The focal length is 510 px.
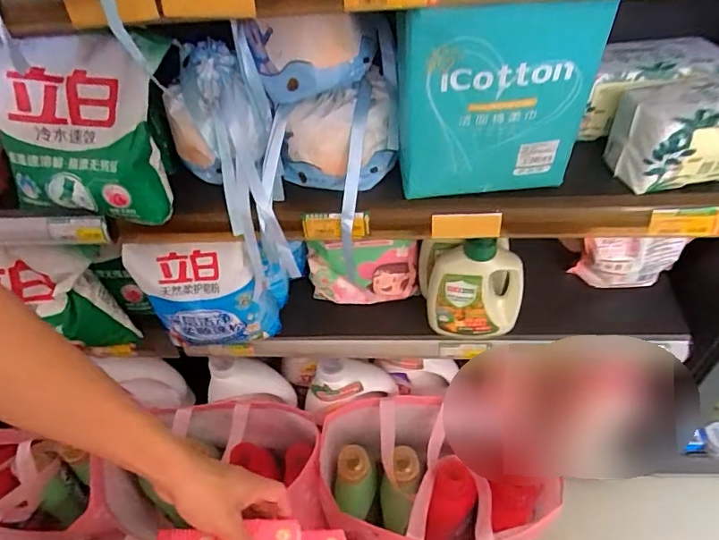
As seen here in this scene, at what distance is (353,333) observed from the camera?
891mm

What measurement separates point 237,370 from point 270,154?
1.585ft

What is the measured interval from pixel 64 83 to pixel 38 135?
7.3 centimetres

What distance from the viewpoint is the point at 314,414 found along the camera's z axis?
0.994 metres

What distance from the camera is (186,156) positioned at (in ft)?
2.343

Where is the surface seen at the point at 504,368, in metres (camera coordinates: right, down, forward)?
(0.289, 0.196, 1.005)

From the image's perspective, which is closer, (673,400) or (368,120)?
(368,120)

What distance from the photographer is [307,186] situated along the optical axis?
27.95 inches

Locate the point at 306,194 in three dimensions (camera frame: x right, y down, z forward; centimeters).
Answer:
(-7.7, -10.9, 73.0)

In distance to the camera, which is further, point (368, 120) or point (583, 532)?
point (583, 532)

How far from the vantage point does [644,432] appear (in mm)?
936

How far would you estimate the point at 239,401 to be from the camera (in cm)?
98.3

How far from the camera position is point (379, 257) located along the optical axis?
33.53 inches

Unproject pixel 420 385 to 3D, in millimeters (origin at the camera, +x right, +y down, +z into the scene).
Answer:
(126, 238, 1040)

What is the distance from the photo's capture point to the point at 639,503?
133.1 centimetres

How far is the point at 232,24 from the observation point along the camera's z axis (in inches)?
24.48

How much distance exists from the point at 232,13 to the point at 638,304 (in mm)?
773

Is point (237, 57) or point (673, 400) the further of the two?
point (673, 400)

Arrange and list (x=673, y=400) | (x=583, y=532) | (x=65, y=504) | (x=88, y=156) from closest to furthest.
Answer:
(x=88, y=156), (x=673, y=400), (x=65, y=504), (x=583, y=532)

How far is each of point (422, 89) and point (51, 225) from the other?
0.535 m

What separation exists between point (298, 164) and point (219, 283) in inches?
8.55

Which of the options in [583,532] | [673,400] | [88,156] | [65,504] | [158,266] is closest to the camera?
[88,156]

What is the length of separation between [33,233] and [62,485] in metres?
0.577
